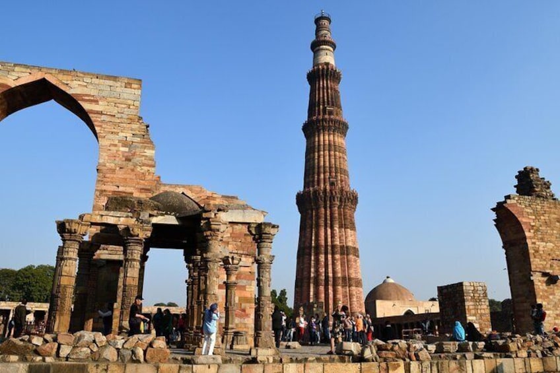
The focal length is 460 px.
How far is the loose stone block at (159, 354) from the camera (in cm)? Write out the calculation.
Opposite edges: (144, 355), (170, 356)
Real size ~ 34.9 cm
Size in pixels = sqrt((170 - 144)**2 + (356 - 355)**2) = 26 px
Depth = focal length * real size / size in pixels = 460 * 34.9 / 26 = 617.5 cm
